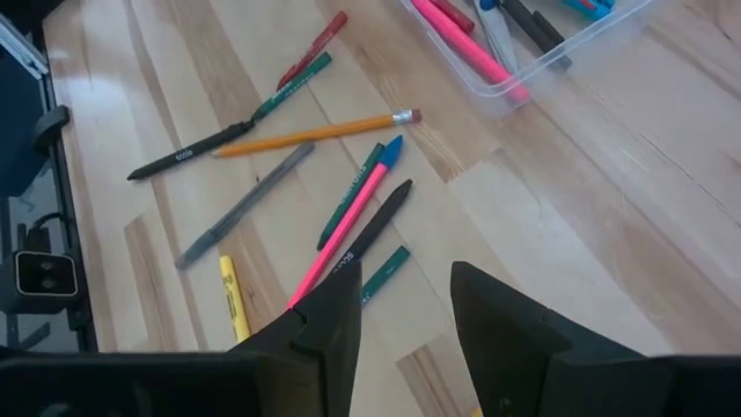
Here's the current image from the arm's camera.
wrist image vertical delta from the gripper axis to the orange pencil (millimetres) = up 10
left or right from the fingertips to the orange pencil = left
the orange pencil observed depth (millimetres) = 297
